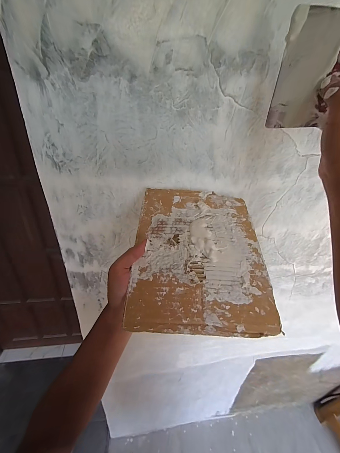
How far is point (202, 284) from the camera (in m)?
0.29
